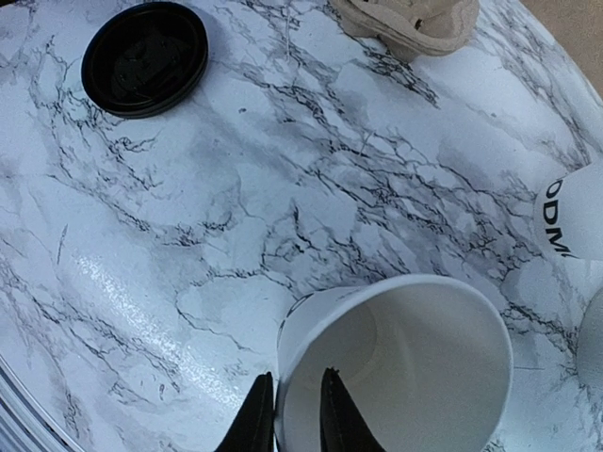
Measured against the claw, the round black lid lies left.
The off-center distance of the brown cup carrier from the gripper centerline is 0.10 m to the right.
The axial distance from the jaws to the round black lid is 0.17 m.
Seen from the hand camera, aiming at the round black lid calls for a shift up.
